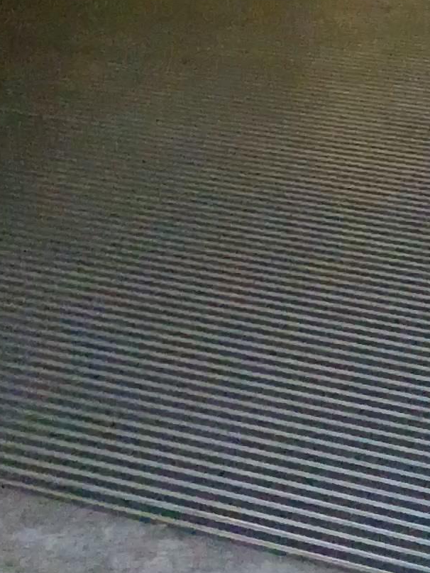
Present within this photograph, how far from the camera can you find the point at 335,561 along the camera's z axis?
1.92 m

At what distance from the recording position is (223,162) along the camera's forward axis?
3049 millimetres

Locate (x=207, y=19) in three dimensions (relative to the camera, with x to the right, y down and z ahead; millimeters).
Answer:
(-26, -932, 3878)

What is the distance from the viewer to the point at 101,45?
366 centimetres

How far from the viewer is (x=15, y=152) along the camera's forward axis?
121 inches

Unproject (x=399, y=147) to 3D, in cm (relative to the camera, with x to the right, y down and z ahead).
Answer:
(51, -39, 314)

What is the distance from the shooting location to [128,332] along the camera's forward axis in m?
2.43

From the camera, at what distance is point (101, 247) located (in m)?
2.70

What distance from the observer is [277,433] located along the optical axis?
7.17 ft

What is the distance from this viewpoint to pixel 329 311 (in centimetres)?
251

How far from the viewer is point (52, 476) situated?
6.78ft
